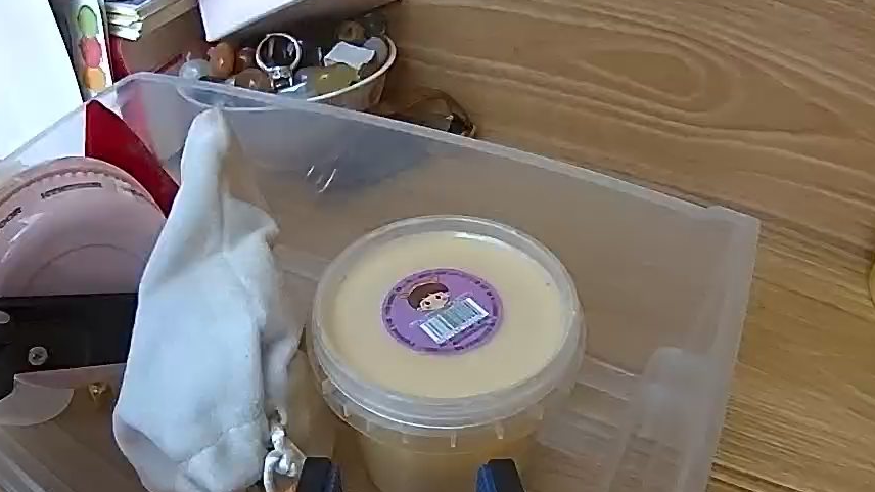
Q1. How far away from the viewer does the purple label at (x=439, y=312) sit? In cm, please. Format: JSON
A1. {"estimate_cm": 15.5}

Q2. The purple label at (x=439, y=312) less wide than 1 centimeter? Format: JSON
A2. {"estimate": false}

